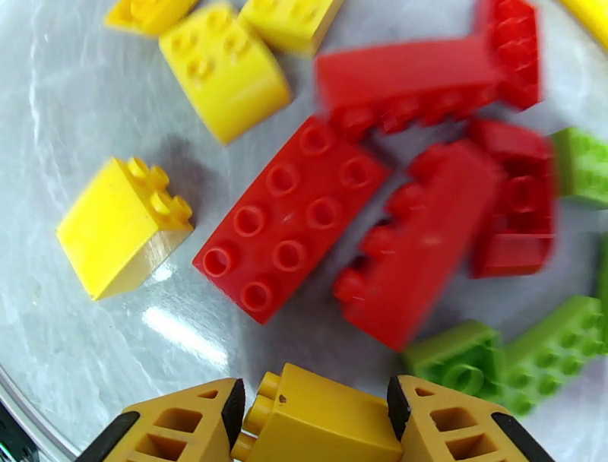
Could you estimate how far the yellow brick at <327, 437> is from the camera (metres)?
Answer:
0.063m
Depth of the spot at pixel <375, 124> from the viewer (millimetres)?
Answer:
107mm
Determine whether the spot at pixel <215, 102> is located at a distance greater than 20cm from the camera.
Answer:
no
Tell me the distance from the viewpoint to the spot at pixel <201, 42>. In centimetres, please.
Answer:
9.8cm
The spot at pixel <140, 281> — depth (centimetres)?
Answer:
11.2cm
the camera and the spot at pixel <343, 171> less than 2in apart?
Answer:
no
